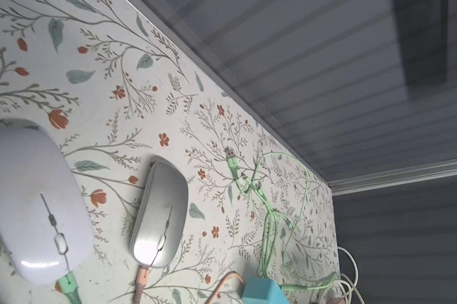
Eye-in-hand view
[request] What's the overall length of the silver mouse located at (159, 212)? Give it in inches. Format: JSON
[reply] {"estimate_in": 4.3}
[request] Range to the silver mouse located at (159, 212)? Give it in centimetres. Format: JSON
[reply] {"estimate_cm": 26.8}
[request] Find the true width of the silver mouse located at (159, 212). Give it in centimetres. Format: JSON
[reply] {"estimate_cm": 5.5}
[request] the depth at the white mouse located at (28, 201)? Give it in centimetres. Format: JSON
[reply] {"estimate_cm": 17.9}
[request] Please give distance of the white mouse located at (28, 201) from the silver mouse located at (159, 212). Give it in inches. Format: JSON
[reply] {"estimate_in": 4.5}
